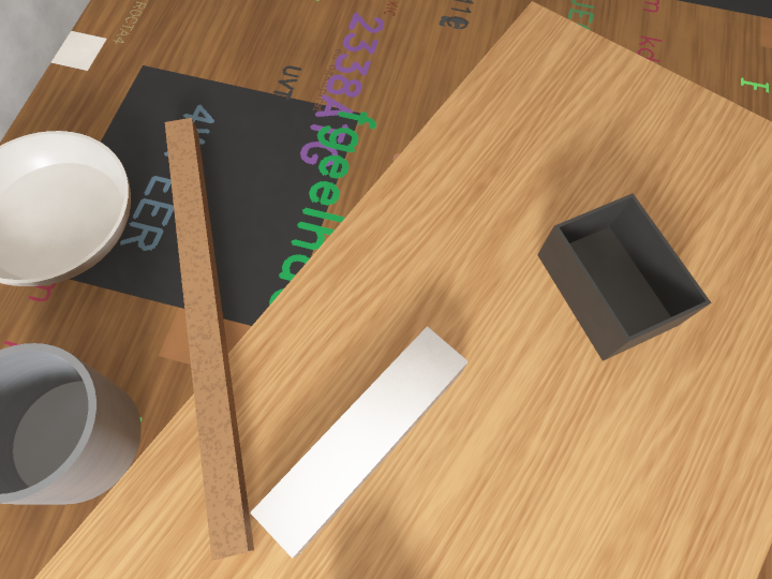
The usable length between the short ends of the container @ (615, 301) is 2.9 inches.
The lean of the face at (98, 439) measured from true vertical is 1°.
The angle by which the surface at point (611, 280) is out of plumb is 90°.
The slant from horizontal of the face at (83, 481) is 88°.
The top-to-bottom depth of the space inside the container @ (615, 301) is 1.4 inches.
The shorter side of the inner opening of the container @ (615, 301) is 2.0 inches.
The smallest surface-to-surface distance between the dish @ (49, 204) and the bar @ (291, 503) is 6.7 inches.
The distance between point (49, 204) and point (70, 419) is 5.7 inches.
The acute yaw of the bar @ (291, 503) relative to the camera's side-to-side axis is 47°.
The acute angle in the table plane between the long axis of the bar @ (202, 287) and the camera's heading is 15°.
